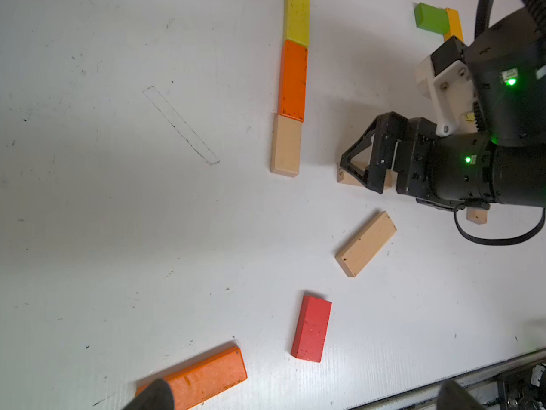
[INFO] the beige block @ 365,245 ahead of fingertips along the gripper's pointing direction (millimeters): 235
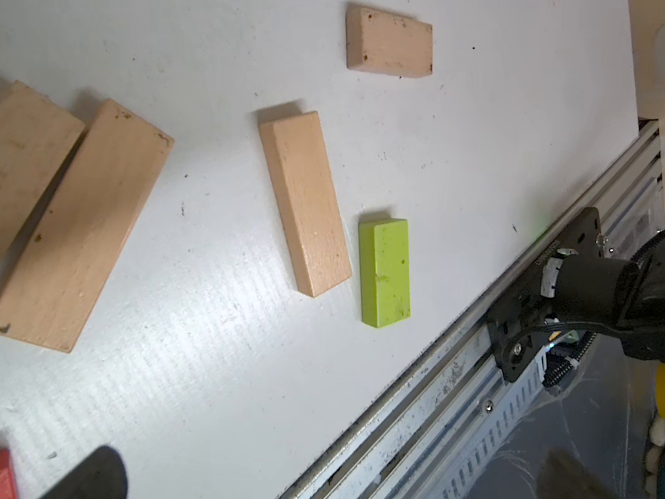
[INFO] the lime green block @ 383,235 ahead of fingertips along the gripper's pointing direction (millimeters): 163
